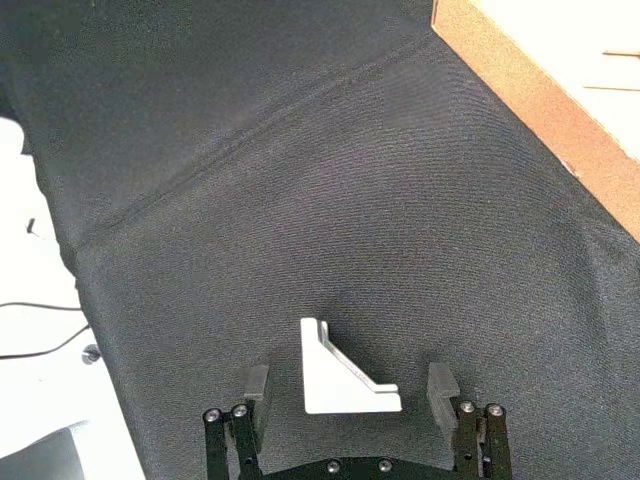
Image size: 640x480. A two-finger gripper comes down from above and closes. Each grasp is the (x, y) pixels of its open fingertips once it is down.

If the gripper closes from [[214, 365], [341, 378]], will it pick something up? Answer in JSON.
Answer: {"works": false, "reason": "finger_hits_object"}

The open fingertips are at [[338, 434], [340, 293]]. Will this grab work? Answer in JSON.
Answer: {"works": true}

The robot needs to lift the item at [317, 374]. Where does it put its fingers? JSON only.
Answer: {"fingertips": [[297, 307], [414, 417]]}

